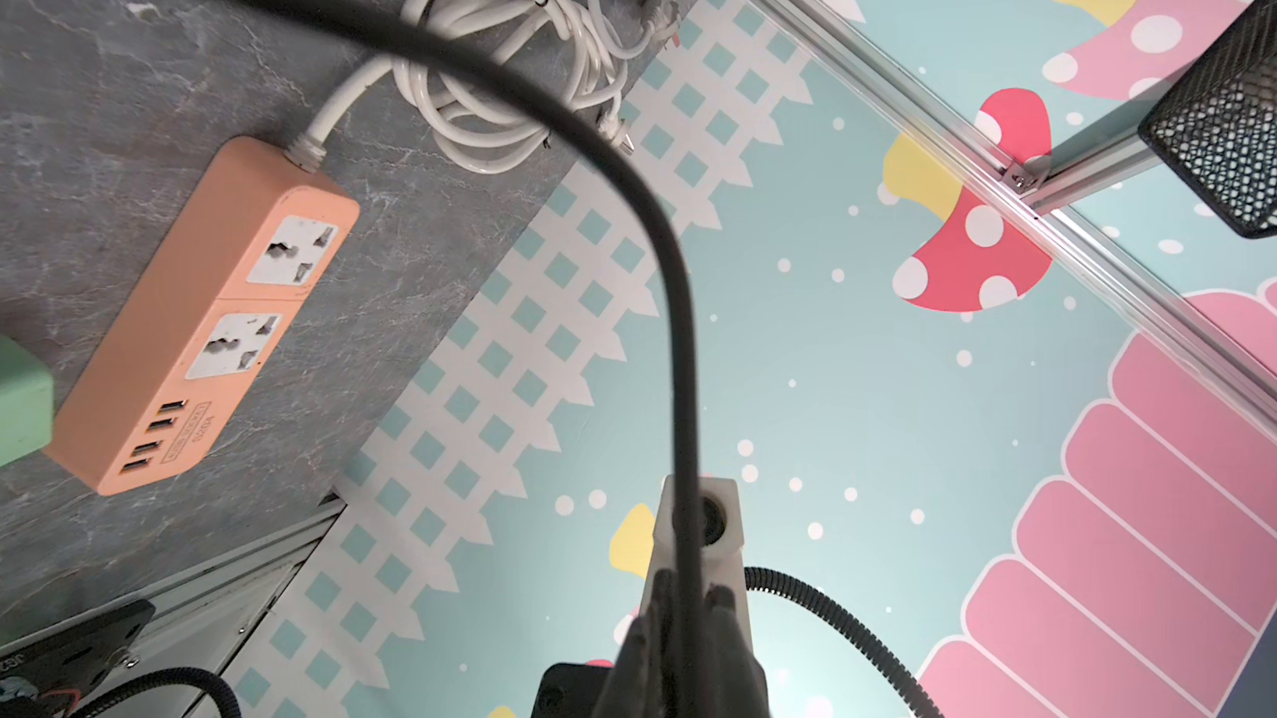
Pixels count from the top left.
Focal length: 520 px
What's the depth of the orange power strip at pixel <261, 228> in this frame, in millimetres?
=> about 213 millimetres
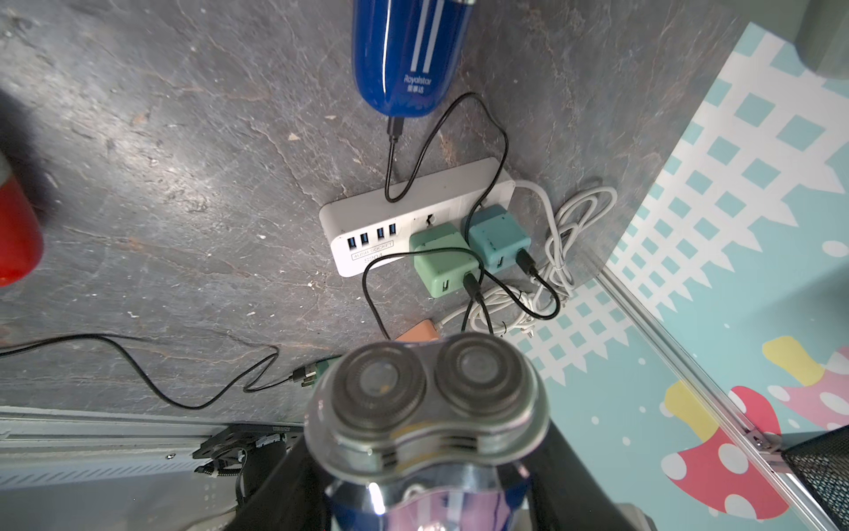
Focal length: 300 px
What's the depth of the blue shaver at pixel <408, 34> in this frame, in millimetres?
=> about 131 millimetres
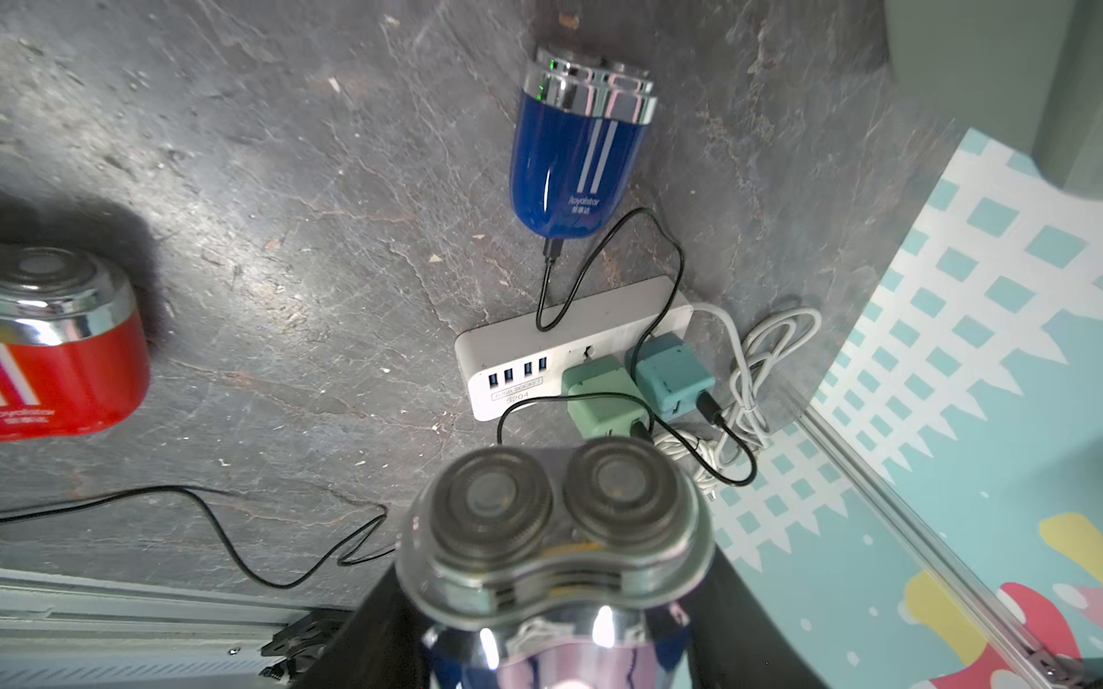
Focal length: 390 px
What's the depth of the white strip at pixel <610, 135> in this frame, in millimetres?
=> about 152 millimetres
